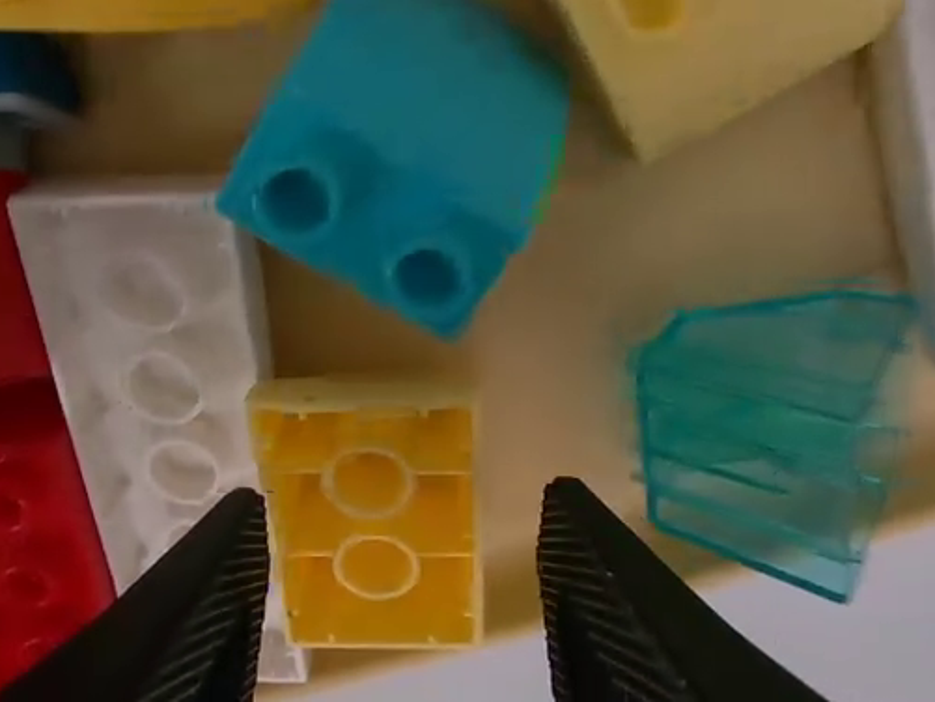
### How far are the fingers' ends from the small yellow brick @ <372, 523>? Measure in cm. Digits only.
1.7

